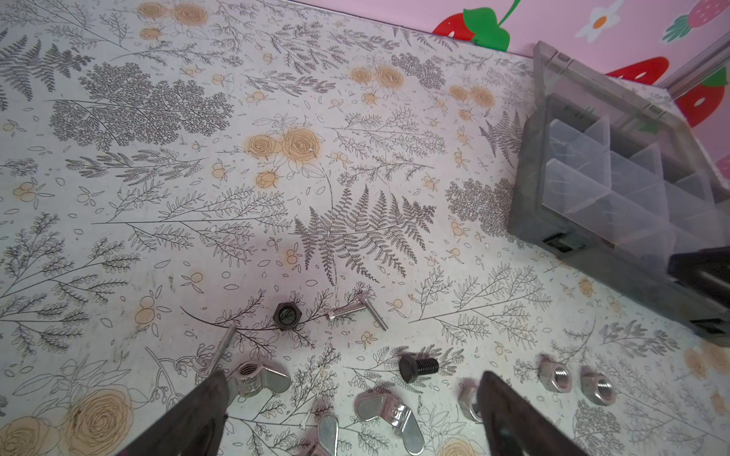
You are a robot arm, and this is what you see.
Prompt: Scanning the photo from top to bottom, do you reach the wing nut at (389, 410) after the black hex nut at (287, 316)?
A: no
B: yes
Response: B

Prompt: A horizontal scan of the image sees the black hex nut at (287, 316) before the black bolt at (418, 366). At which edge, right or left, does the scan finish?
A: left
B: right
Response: B

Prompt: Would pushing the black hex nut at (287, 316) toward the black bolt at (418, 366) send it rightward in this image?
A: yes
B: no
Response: A

